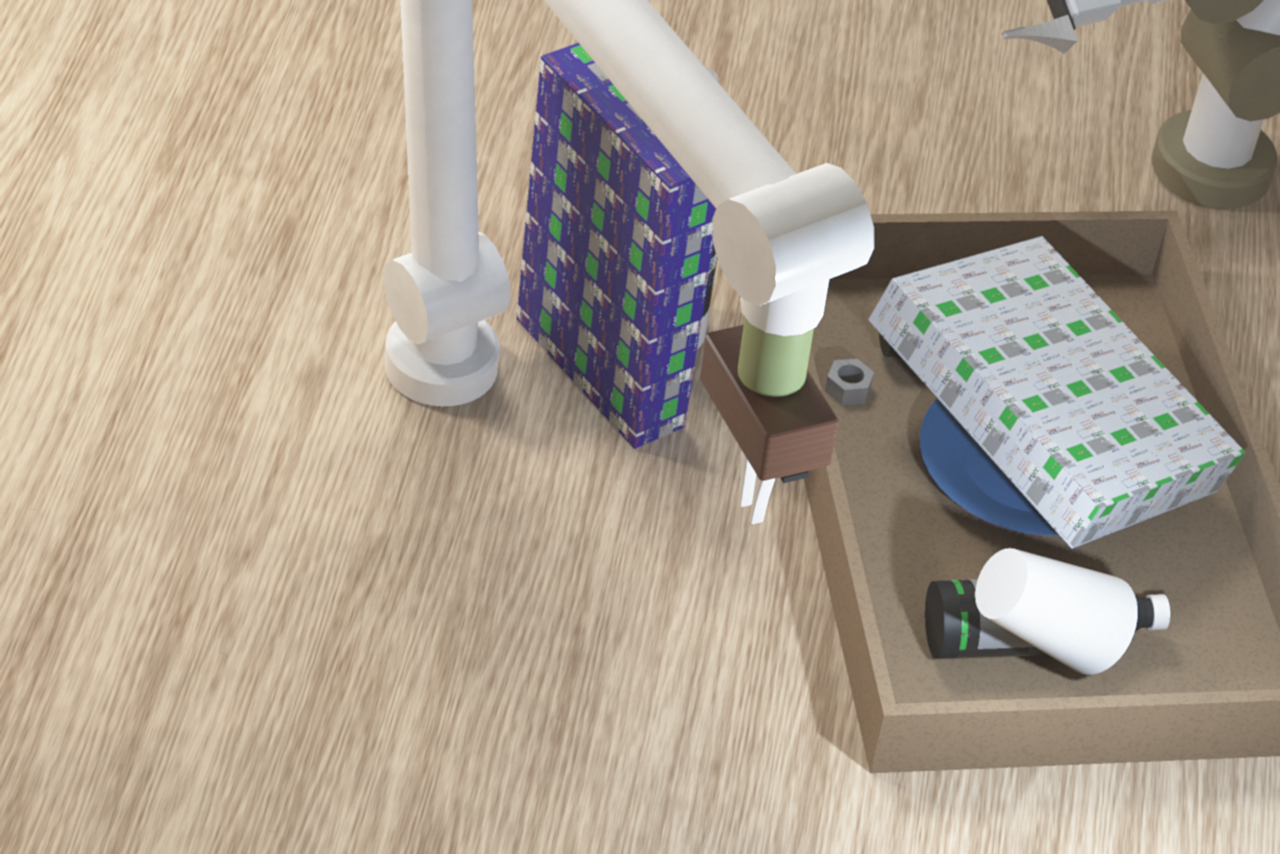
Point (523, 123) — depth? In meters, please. 2.98
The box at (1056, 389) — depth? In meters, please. 2.59
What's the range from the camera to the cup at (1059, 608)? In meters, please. 2.40
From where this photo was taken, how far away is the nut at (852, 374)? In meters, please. 2.76
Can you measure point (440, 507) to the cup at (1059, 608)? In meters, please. 0.56
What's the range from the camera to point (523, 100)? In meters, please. 3.00
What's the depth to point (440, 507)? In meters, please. 2.60
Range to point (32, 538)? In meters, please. 2.53
